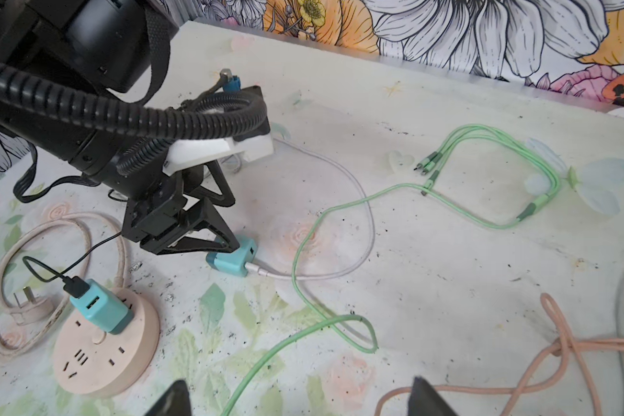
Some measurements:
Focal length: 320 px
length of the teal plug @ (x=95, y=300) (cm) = 7.2
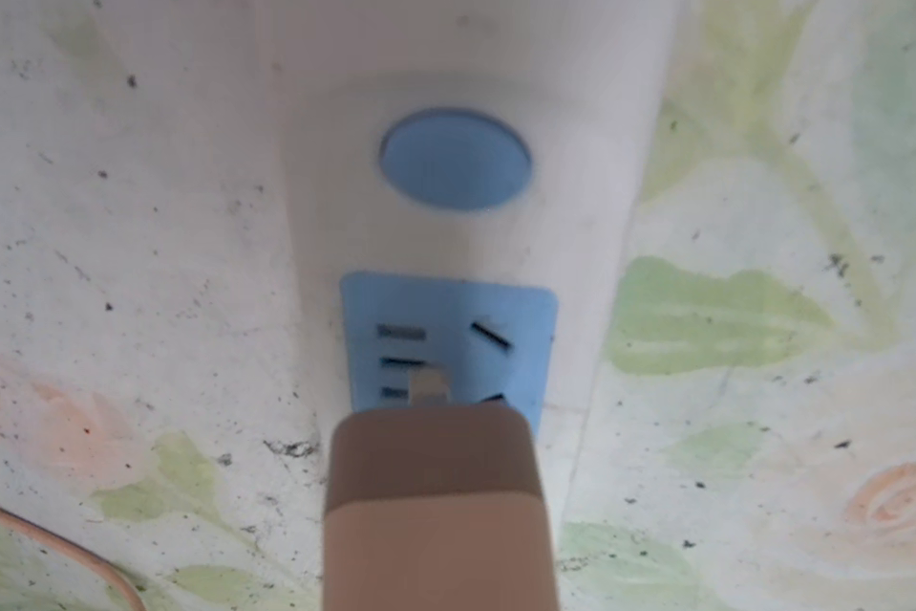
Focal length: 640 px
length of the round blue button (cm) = 2.0
